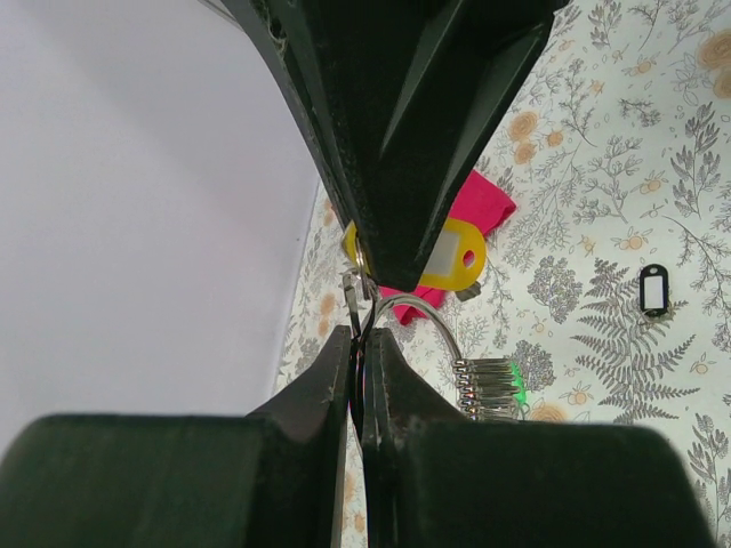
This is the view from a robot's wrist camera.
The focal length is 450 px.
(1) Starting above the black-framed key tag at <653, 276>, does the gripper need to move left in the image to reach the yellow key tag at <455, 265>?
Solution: yes
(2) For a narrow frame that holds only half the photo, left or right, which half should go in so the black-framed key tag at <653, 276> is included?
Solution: right
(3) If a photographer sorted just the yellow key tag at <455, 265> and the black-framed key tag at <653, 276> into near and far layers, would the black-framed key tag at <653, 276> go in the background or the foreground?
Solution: the background
